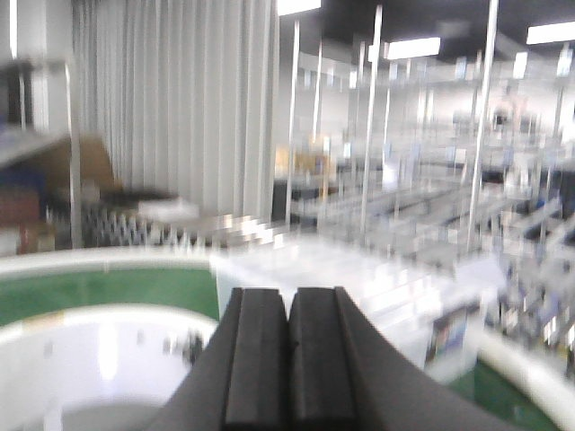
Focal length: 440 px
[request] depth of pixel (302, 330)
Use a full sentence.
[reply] Pixel (302, 330) sits 9.3 cm from the camera.
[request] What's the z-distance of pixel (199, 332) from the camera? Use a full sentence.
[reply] Pixel (199, 332) is at a depth of 103.2 cm.
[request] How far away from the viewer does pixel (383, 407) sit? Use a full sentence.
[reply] The range from the camera to pixel (383, 407) is 7.3 cm.
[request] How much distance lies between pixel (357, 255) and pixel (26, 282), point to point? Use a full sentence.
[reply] As the crow flies, pixel (357, 255) to pixel (26, 282) is 100.7 cm.
